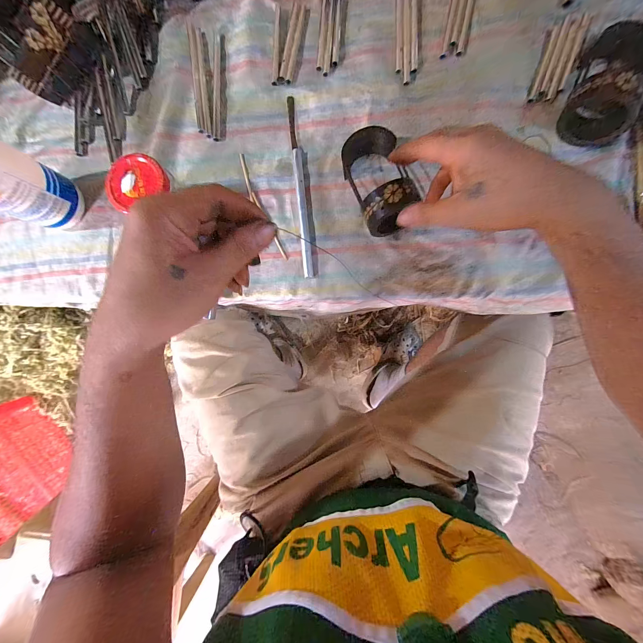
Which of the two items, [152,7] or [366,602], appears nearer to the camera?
[366,602]

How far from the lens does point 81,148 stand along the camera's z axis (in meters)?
0.39

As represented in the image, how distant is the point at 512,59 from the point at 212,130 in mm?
391

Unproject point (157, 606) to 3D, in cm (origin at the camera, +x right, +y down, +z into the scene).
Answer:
(-13.9, 24.1, 23.4)

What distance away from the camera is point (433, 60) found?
351 mm

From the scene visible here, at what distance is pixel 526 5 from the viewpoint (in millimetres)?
339

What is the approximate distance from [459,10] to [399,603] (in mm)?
620

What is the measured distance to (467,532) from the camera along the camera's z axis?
0.877 feet

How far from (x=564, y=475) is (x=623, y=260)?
3.150ft

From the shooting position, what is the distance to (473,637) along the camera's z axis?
0.548 feet

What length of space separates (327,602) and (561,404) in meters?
0.92

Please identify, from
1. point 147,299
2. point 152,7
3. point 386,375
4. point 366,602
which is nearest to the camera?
point 147,299

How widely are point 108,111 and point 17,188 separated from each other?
165 millimetres

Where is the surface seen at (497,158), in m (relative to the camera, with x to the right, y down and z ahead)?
(0.135, -0.125, 0.211)

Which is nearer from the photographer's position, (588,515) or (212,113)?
(212,113)

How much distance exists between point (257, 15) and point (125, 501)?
0.57m

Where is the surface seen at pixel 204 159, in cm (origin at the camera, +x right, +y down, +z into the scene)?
(-16.0, -22.2, 37.8)

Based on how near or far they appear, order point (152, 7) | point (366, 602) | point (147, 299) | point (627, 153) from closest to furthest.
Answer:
point (147, 299) < point (366, 602) < point (627, 153) < point (152, 7)

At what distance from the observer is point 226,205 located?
0.18 m

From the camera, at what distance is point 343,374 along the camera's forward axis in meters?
0.91

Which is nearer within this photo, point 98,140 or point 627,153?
point 627,153

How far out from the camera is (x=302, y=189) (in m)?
0.36

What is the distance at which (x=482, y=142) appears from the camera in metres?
0.21
